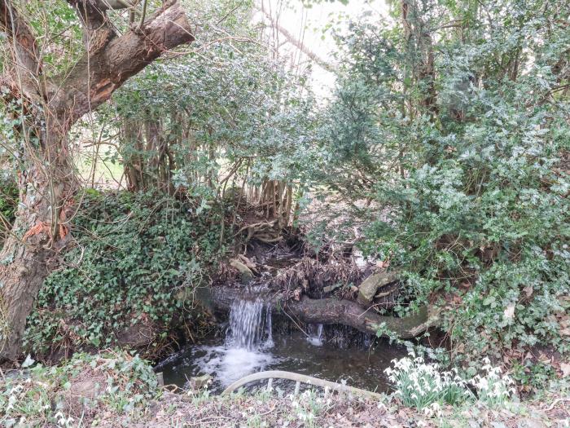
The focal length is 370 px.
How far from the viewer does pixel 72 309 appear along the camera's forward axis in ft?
16.9

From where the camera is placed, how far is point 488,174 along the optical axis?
3.88 meters

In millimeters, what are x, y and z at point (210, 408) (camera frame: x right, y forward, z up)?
(-561, 2781, -1460)

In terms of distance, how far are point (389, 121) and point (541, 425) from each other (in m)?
2.97

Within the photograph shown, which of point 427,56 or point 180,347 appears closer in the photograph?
point 427,56

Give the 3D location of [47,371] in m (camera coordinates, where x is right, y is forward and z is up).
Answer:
(-2.05, 3.19, -1.36)

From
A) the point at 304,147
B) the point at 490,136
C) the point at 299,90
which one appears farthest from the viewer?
the point at 299,90

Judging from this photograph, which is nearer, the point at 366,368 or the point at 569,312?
the point at 569,312

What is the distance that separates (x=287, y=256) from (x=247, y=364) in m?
2.05

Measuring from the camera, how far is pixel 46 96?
3424mm

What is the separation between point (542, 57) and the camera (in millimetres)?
3762

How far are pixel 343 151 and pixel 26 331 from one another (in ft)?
15.3

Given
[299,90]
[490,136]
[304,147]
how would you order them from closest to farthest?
[490,136] < [304,147] < [299,90]

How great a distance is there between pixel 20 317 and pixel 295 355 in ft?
11.0

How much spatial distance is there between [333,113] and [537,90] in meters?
2.10

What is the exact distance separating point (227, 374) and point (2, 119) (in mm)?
3841

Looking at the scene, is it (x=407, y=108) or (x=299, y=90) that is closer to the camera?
(x=407, y=108)

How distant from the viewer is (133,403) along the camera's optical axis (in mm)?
2807

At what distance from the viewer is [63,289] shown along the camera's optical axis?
526 cm

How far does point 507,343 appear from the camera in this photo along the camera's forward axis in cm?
362

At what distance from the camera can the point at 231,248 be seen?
248 inches

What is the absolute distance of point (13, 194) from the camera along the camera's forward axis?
20.0ft

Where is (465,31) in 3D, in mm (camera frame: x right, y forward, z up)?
(2259, 4625, 2285)
